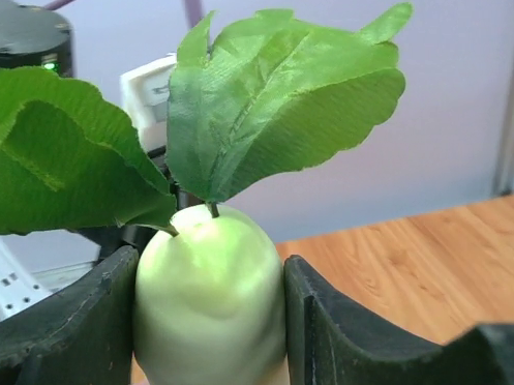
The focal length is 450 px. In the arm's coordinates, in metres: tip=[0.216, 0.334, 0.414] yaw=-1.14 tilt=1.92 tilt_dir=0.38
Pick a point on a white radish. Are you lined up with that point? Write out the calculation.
White radish: pixel (208, 301)
Spot straight below the gripper: (212, 260)
Gap right in the picture: about 0.002 m
Gap up in the picture: about -0.034 m
Picture right, in the arm's axes = (cos(yaw), sin(yaw)) = (cos(-1.14), sin(-1.14)) = (0.418, -0.909)
Picture up, in the arm's axes = (-sin(yaw), cos(yaw)) = (0.909, 0.418)
Move = gap right * picture right + gap up * picture up = 0.002 * (0.418, -0.909) + (-0.034) * (0.909, 0.418) = (-0.030, -0.016) m
Goal = tip + move = (0.216, 0.334) + (-0.030, -0.016) = (0.186, 0.318) m
Length of the move = sqrt((-0.030)^2 + (-0.016)^2) = 0.034 m
Lined up (within 0.02 m)? 0.034 >= 0.02, so no
